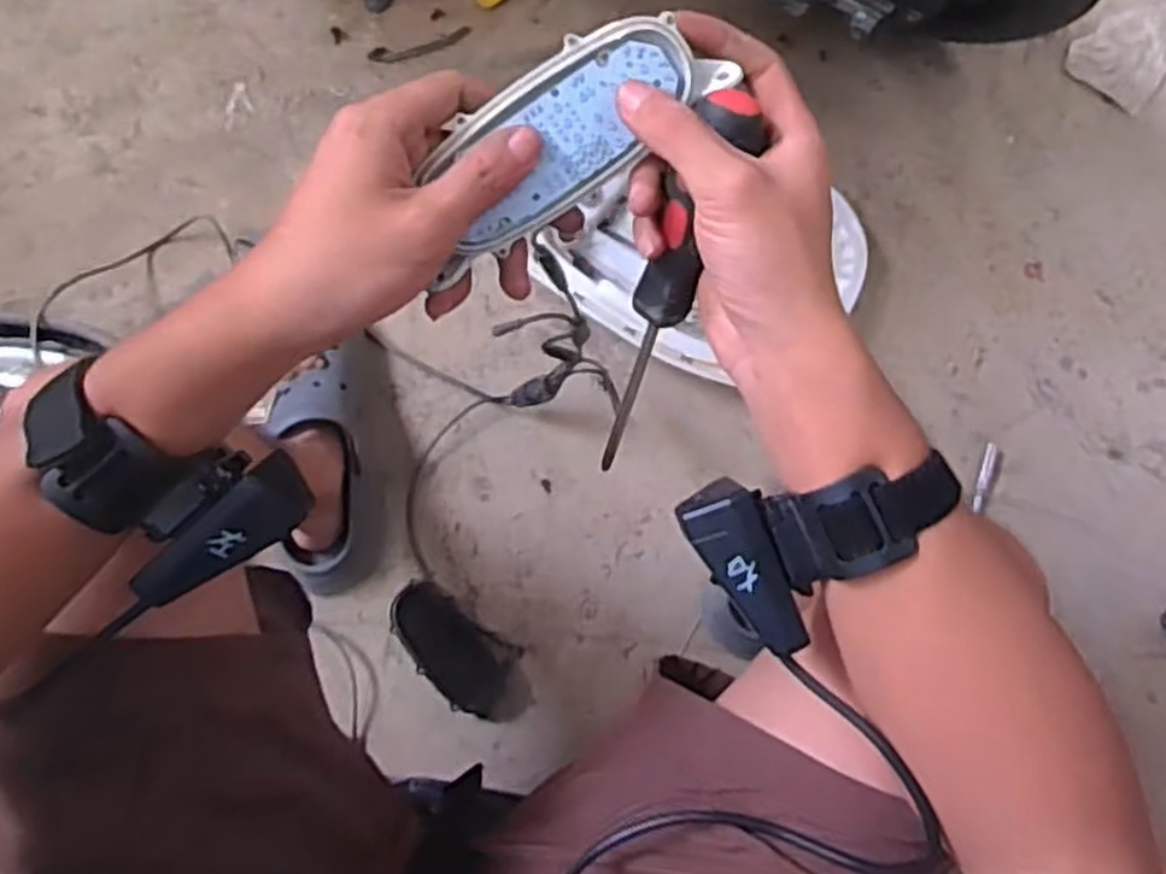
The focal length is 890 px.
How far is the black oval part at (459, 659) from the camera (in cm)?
78.9
